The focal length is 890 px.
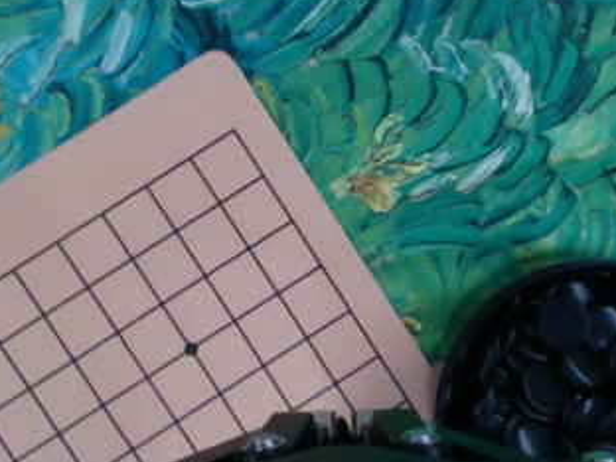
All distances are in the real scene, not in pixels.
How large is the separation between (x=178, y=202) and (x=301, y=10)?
0.099 metres

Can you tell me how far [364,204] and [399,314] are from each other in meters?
0.051

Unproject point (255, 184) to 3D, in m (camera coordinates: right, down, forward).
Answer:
(-0.023, -0.020, 0.390)

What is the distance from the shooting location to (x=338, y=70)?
1.260 ft

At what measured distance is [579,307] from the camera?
0.357 meters

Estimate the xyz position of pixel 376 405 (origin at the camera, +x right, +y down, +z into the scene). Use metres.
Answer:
(0.030, 0.077, 0.395)

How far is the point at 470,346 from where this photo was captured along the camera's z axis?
1.145 ft

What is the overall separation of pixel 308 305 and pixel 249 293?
0.027 meters

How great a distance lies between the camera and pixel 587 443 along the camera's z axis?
0.359 m

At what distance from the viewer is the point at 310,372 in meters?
0.396

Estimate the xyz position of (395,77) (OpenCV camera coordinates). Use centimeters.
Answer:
(3.8, -6.7, 38.4)

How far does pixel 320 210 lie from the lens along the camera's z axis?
0.390 m

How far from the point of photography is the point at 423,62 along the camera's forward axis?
1.255 ft

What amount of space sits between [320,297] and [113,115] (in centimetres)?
12.0

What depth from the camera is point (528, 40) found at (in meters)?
0.380

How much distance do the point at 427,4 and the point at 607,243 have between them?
131mm

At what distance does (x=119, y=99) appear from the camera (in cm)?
38.9

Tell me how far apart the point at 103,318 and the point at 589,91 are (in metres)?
0.234
